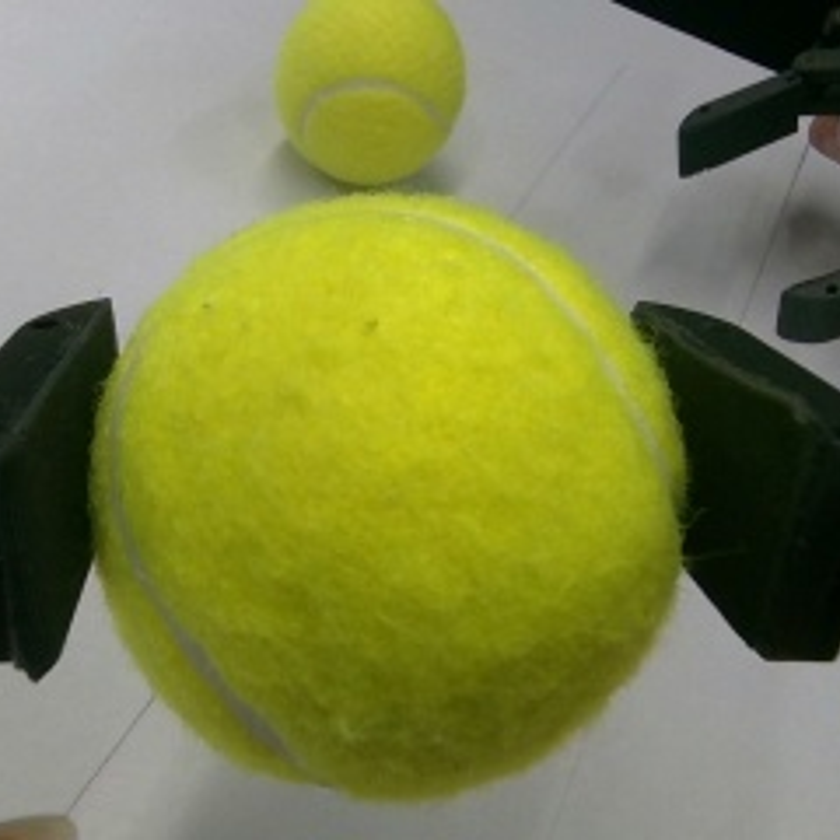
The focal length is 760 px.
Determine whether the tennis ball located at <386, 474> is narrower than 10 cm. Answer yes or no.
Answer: yes
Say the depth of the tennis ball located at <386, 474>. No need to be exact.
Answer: 3 in
